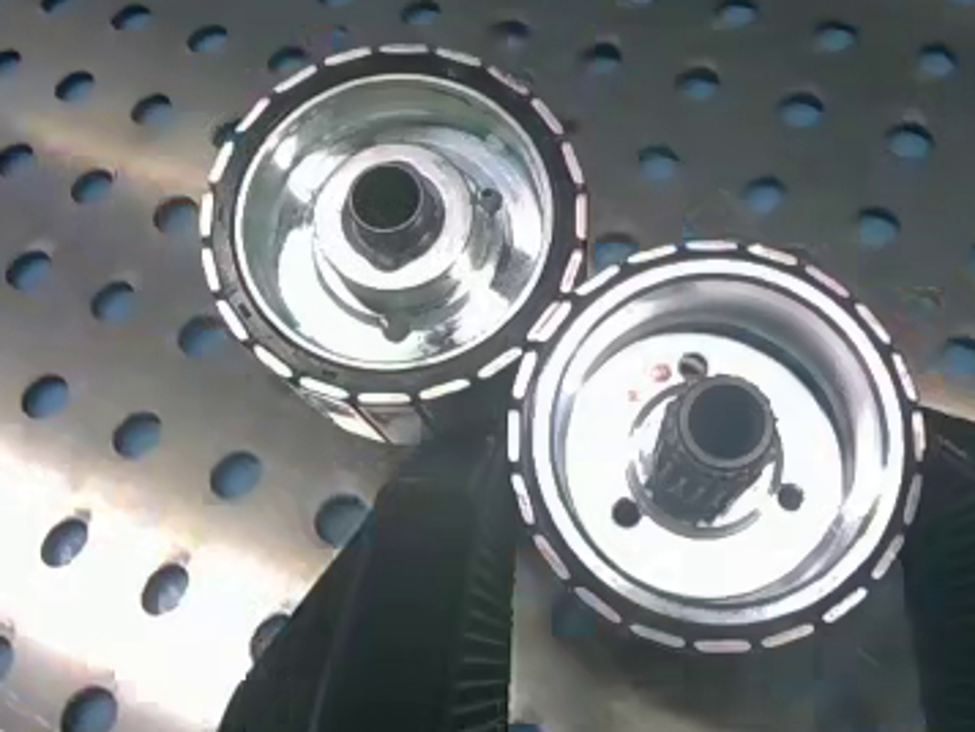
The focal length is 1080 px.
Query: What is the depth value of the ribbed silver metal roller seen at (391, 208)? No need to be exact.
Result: 12cm
